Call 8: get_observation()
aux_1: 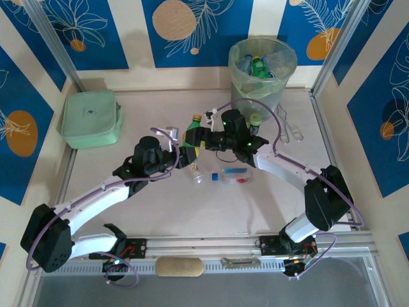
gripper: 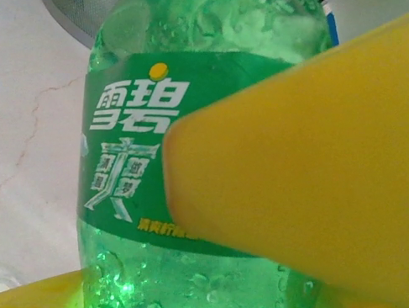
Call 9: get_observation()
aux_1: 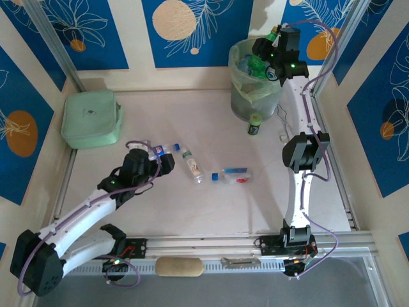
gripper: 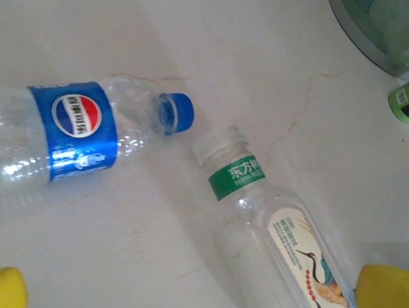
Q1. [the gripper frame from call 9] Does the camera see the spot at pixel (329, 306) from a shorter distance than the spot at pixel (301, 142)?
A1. yes

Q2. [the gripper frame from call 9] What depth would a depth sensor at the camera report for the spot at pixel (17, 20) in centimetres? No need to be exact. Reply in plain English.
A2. The depth is 25 cm.

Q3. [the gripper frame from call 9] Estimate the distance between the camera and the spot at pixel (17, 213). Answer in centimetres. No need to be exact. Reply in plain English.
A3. Looks like 20 cm.

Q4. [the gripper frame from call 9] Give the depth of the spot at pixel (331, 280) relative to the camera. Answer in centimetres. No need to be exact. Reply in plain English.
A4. Depth: 21 cm.

